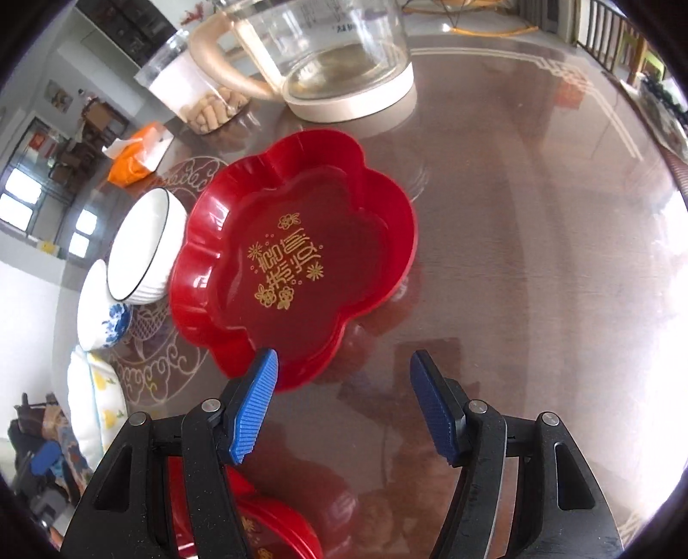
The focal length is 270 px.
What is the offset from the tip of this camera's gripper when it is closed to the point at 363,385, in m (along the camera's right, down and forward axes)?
(0.013, 0.024, 0.023)

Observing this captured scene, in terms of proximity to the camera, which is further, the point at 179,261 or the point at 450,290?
the point at 179,261

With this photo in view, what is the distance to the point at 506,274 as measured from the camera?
0.466 ft

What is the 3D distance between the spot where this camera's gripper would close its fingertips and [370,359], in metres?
0.032

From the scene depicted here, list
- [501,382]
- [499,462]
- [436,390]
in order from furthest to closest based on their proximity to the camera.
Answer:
[501,382]
[436,390]
[499,462]

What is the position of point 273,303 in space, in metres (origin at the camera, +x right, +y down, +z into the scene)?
(-0.047, 0.013, 0.179)

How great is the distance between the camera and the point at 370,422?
0.144 m

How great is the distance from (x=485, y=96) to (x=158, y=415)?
456 mm

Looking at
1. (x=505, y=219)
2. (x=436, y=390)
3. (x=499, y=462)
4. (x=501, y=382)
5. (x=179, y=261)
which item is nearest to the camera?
(x=499, y=462)

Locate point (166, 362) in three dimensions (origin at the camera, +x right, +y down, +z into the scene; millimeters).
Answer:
(-169, 76, 210)

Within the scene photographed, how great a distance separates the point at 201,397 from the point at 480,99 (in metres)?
0.371

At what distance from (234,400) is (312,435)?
0.095 m

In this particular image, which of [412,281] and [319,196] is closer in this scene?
[412,281]

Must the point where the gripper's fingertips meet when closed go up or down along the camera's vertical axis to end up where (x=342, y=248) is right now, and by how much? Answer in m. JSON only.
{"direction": "up", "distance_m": 0.060}

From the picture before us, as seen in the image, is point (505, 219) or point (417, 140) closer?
point (505, 219)

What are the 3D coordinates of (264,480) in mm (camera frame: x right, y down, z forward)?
(-56, 144, 151)

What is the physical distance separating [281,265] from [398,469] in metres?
0.158

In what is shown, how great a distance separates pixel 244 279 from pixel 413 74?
265 millimetres

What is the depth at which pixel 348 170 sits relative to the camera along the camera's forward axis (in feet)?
0.578

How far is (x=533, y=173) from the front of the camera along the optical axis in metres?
0.150

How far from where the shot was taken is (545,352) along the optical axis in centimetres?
12.1

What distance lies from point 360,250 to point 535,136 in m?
0.189

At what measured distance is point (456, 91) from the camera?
19.3cm

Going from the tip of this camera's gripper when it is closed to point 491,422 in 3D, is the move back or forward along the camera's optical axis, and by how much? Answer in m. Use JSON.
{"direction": "back", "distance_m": 0.065}

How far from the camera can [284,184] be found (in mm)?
202

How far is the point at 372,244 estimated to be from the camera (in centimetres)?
16.6

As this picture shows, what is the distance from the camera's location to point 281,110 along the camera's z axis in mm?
260
